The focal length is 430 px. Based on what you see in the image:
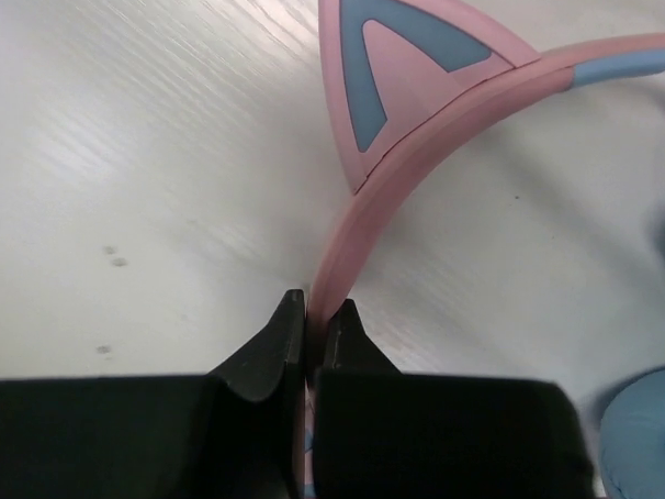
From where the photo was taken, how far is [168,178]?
146mm

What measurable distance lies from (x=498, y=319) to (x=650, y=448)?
6.7cm

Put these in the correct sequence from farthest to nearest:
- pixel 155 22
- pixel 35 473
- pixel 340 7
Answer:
pixel 155 22 > pixel 340 7 > pixel 35 473

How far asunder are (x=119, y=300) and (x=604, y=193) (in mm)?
180

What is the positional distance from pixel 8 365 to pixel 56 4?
133 millimetres

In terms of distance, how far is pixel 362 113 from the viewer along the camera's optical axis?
10.4 cm

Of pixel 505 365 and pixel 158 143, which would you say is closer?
pixel 158 143

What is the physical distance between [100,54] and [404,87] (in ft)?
0.315

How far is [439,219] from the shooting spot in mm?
152

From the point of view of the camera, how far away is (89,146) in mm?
142

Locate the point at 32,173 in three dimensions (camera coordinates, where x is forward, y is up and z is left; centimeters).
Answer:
(14.4, 2.5, 10.0)

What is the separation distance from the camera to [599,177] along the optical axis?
14.8cm

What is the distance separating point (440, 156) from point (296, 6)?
0.217 ft

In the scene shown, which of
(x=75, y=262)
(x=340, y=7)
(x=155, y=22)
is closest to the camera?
(x=340, y=7)

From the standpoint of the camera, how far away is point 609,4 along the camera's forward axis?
13.0cm

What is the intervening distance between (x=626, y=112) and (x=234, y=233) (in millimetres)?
138

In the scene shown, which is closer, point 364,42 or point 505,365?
point 364,42

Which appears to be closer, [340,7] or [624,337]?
[340,7]

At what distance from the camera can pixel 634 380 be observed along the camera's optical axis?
0.177 metres

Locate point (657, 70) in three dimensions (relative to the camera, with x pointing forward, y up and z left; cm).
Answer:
(9.7, 4.1, -7.4)

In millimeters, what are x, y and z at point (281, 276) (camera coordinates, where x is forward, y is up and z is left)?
(158, -10, 19)

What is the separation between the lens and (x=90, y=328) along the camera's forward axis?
164 mm

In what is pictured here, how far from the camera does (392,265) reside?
158 millimetres
